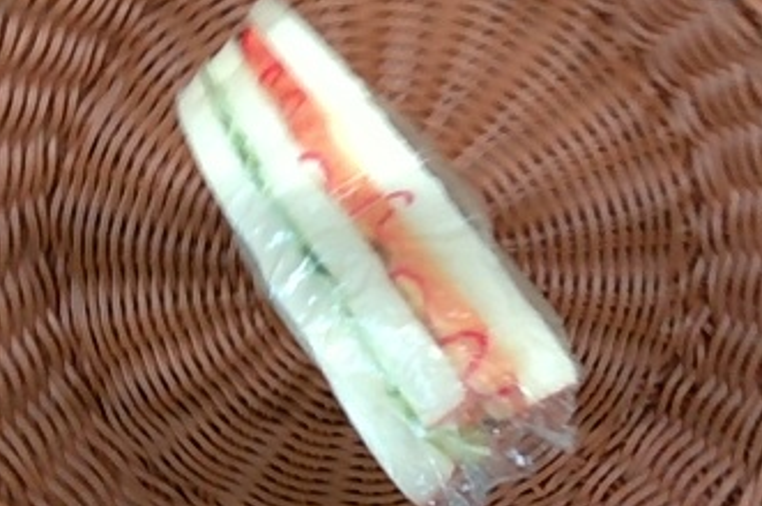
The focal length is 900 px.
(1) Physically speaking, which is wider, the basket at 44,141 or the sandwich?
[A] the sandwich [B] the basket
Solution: [B]
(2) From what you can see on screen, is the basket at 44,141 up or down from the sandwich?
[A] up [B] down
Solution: [A]
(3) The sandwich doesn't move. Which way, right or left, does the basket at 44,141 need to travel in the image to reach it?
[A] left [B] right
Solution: [B]
